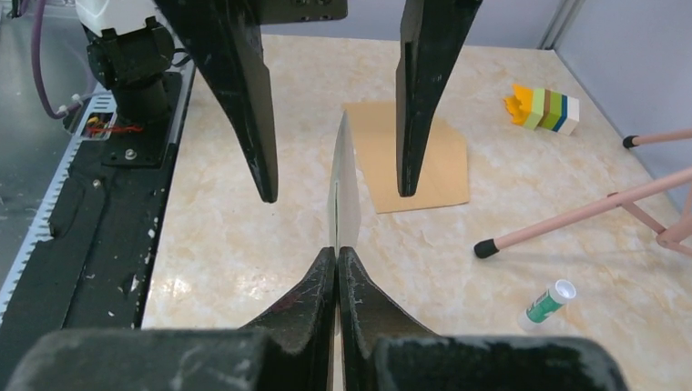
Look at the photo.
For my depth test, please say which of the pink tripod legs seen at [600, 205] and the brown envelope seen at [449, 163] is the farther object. the brown envelope
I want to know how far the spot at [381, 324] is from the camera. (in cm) 7.7 cm
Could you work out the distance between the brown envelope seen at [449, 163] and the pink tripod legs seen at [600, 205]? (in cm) 21.1 cm
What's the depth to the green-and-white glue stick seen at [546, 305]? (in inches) 14.9 in
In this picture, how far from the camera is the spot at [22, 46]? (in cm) 61.7 cm
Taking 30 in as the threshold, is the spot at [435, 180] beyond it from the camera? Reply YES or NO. NO
